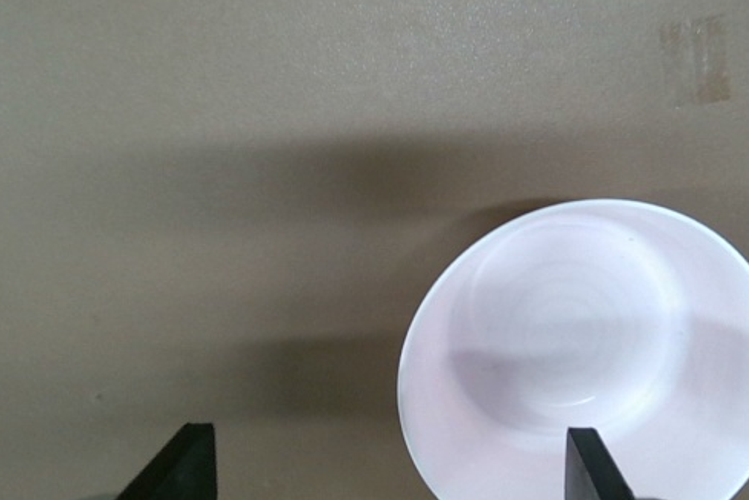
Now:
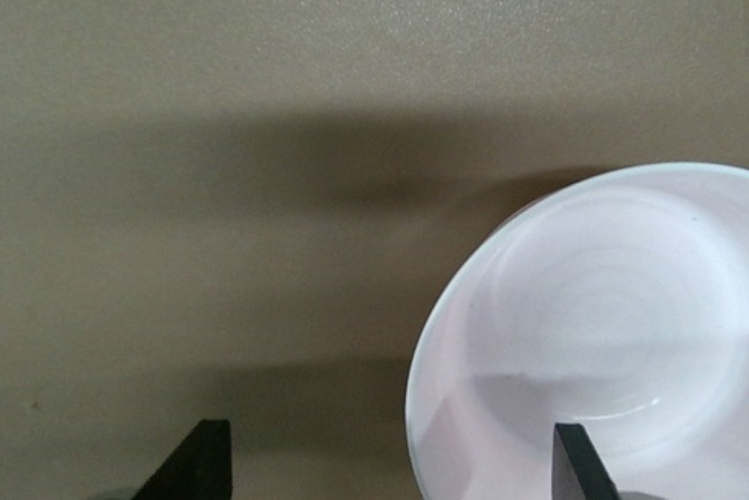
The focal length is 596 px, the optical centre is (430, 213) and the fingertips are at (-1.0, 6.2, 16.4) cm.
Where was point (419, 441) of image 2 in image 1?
[408, 414]
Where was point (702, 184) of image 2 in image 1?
[636, 215]
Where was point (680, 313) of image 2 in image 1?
[622, 316]
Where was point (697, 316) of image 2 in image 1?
[636, 318]
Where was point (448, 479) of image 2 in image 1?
[433, 447]
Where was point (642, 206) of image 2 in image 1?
[589, 229]
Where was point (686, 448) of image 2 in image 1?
[632, 427]
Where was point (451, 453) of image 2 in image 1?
[436, 427]
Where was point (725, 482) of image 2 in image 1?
[660, 452]
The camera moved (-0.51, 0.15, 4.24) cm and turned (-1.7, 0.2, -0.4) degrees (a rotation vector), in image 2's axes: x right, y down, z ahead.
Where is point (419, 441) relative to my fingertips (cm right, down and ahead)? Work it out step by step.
Same point in image 1: (408, 414)
Lens distortion: small
Without the rotation = (408, 414) rotated by (1.7, -0.2, 0.4) degrees = (405, 394)
Shift in y = 394 - 441 = -47 px
Pixels from centre = 394 - 213 = 181 px
Depth = (focal length · move down - pixels from centre · move ahead) / shift = (596 · 0.15 - 181 · 4.24) / (-47) = (89.4 - 767.44) / (-47) = -678.04 / (-47) = 14.4 cm
Right of the camera = (x - centre x) · depth / focal length = (419 - 430) · 14.4 / 596 = -0.3 cm
Down from the camera = (y - centre y) · depth / focal length = (441 - 213) · 14.4 / 596 = 5.5 cm
From the fingertips = (right, down, depth) - fingertips = (-0.3, 5.5, 14.4) - (-1.0, 6.2, 16.4) = (0.7, -0.7, -2.0) cm
Between the fingers? yes
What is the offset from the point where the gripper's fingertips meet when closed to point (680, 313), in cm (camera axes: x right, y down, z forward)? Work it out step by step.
Same point in image 1: (622, 316)
Lens distortion: small
Without the rotation = (622, 316) rotated by (1.7, -0.2, 0.4) degrees = (618, 299)
Shift in x = 618 - 680 = -62 px
Pixels from centre = 618 - 430 = 188 px
Depth = (focal length · move right - pixels from centre · move ahead) / shift = (596 · (-0.51) - 188 · 4.24) / (-62) = (-303.96 - 797.12) / (-62) = -1101.08 / (-62) = 17.8 cm
Right of the camera = (x - centre x) · depth / focal length = (680 - 430) · 17.8 / 596 = 7.5 cm
Down from the camera = (y - centre y) · depth / focal length = (313 - 213) · 17.8 / 596 = 3.0 cm
From the fingertips = (right, down, depth) - fingertips = (7.5, 3.0, 17.8) - (-1.0, 6.2, 16.4) = (8.5, -3.2, 1.4) cm
Between the fingers? no
